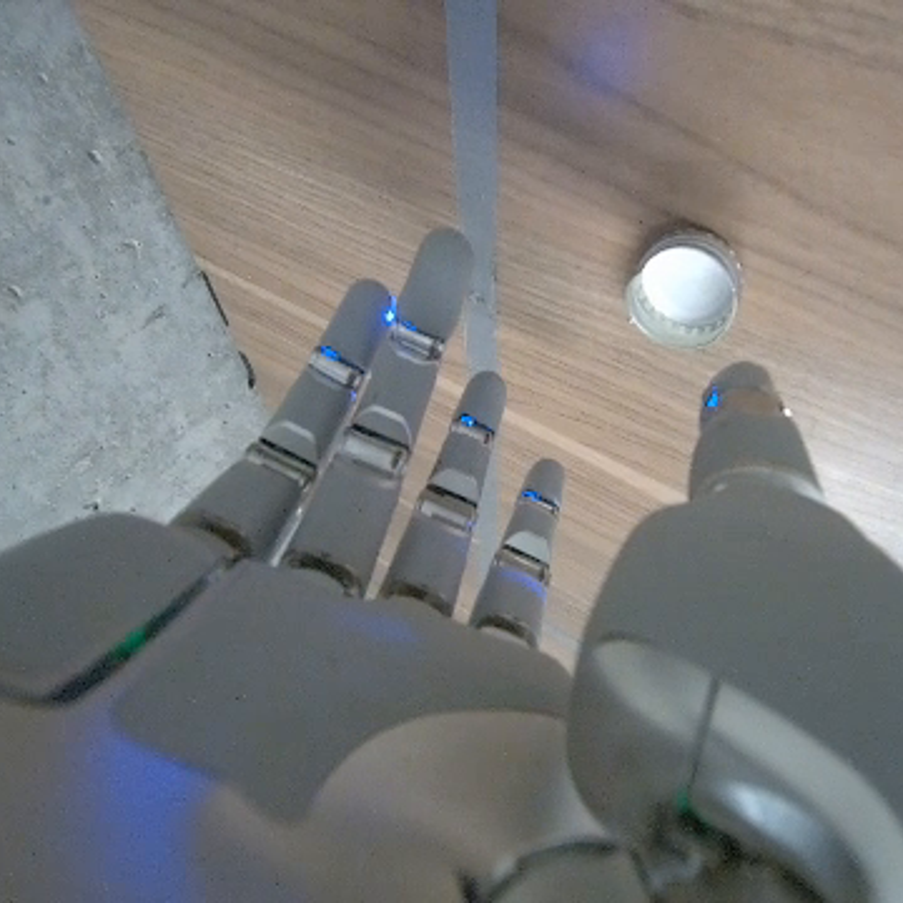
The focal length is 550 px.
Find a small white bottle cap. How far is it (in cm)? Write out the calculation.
Position in the image: (686, 287)
Edge pixels: (659, 342), (712, 237)
Apparent size = √((712 − 659)² + (342 − 237)²) = 118 px
Physical size ≈ 4.0 cm
Distance from the camera = focal length × physical size / apparent size = 550 × 4.0 / 118 = 18.6 cm
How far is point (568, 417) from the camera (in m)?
0.289
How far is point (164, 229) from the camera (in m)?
0.349
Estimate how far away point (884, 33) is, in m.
0.133
